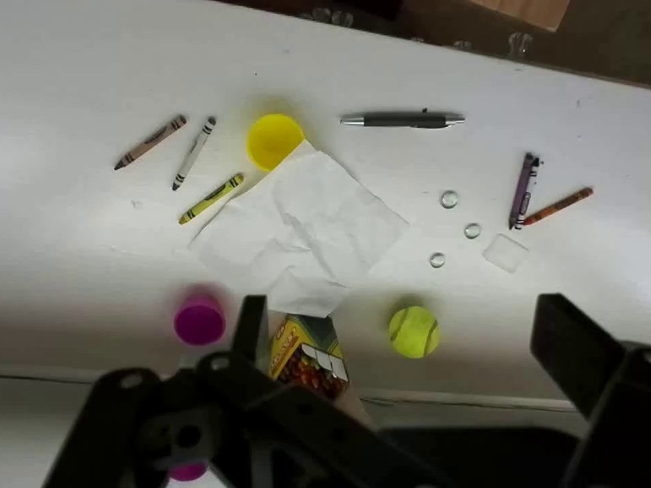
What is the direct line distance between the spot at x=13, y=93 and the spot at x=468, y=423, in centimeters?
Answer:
About 70.0 centimeters.
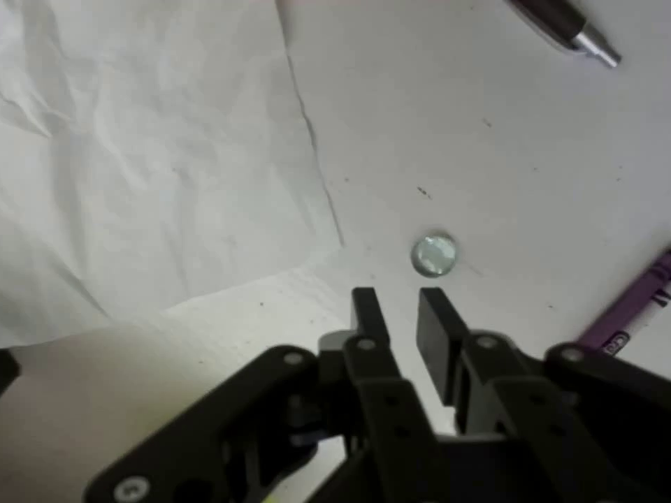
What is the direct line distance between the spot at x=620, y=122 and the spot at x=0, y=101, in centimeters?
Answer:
About 24.7 centimeters.
